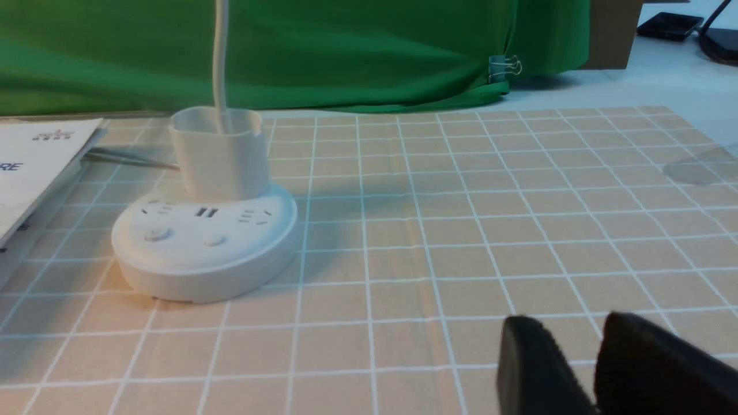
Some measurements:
Query: the depth at the spot at pixel [734, 145] in millimeters? Just the number.
Result: 549
Query: How far would I have to move to get from the spot at pixel [172, 30] to the spot at pixel [671, 271] in a straight line in millimeters? Just the number.
Result: 543
Query: In this picture, how far from the camera is the spot at pixel [98, 382] in millimeters? Just the number.
Result: 303
Query: I need to know if the spot at pixel [373, 106] is closer than 1000 mm to the camera. True or false?
Result: true
Query: Please tell me the depth of the spot at pixel [237, 80] as seen from the camera. Use millimeters. Just the number.
Result: 619
Query: Guess how far the spot at pixel [671, 271] is from the lens. Use millimeters. Just the number.
Result: 383
Query: Depth to the spot at pixel [172, 30], please. Use millimeters. Just the number.
Result: 584
